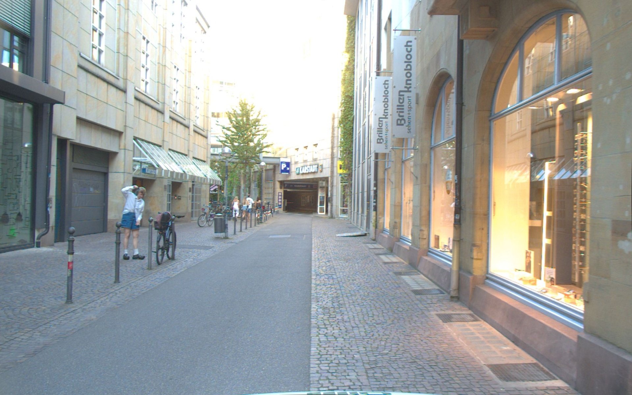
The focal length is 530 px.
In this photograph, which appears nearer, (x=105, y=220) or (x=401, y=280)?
(x=401, y=280)

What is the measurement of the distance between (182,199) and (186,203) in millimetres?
313

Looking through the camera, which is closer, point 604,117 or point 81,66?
point 604,117

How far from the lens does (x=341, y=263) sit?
41.0 feet

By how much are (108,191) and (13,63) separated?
28.1ft

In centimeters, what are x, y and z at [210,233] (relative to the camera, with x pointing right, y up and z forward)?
(-492, -165, 2360)

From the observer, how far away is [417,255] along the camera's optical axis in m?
11.7

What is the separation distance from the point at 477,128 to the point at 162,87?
2203 centimetres

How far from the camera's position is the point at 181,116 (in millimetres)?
30348

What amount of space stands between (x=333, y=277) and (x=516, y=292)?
4.40 meters

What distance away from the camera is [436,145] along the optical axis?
36.3ft

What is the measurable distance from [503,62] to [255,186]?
59.9 m

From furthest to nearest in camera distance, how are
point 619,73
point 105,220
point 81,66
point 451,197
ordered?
1. point 105,220
2. point 81,66
3. point 451,197
4. point 619,73

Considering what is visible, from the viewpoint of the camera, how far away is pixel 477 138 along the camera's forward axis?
7.48 m

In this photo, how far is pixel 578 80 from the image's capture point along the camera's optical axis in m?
4.95

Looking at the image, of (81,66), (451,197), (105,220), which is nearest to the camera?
(451,197)

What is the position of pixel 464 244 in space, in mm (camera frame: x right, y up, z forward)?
(2143, -718, 7920)

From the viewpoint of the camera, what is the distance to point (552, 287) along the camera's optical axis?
5.74 meters

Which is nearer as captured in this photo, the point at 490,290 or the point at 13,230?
the point at 490,290

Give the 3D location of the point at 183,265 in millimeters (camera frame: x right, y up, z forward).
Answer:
(-3280, -1616, 12701)

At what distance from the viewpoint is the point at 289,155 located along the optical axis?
53.1m

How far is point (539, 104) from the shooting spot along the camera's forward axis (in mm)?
6889

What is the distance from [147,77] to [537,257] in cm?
2195
